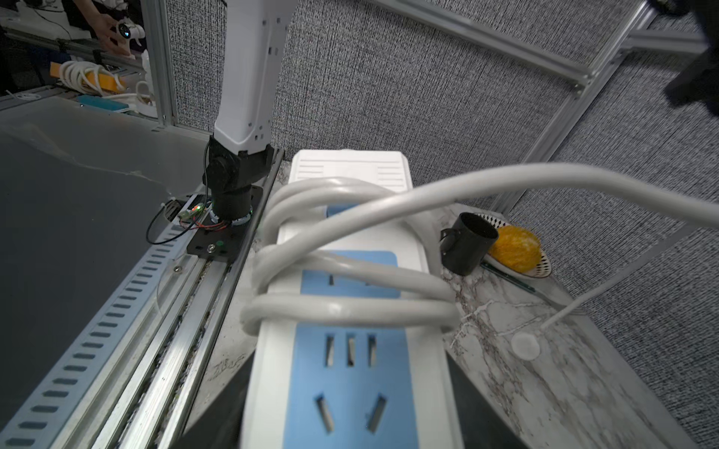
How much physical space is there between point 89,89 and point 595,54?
52.24 inches

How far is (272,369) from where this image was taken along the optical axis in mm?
63

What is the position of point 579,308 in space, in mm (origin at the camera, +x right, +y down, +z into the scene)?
(527, 195, 575)

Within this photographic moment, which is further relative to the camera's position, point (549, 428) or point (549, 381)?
point (549, 381)

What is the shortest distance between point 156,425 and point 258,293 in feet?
0.896

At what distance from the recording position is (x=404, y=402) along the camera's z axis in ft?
0.197

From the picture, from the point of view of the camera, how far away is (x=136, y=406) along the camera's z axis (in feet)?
0.818

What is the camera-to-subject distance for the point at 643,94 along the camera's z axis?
1.849 ft

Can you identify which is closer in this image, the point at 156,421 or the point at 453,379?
the point at 453,379

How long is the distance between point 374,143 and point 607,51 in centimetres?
60.5

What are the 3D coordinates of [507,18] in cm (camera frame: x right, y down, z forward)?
(37.3, -44.1, 59.2)

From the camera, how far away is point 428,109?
27.92 inches

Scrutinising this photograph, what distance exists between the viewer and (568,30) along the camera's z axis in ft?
1.987

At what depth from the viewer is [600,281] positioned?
56.0 centimetres

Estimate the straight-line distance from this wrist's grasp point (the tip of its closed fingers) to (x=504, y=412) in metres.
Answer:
0.382

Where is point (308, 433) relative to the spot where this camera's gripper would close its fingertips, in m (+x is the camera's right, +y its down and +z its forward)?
(-0.010, -0.006, -0.039)

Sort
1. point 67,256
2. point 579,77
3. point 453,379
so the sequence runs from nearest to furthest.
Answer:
point 453,379, point 67,256, point 579,77

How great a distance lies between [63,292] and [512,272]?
2.454ft

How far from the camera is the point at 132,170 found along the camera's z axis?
19.75 inches

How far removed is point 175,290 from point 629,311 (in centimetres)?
81.4

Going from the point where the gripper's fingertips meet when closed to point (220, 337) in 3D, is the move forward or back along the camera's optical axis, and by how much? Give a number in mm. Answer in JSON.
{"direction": "forward", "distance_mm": 218}

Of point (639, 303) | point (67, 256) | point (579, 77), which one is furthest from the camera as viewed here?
point (579, 77)

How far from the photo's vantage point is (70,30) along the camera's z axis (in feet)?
3.056

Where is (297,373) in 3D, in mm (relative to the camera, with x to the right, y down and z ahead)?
(-13, 36, 63)

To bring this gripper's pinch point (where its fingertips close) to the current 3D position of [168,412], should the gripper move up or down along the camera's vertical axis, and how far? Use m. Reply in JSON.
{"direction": "down", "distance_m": 0.131}

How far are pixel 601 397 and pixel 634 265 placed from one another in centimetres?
26.9
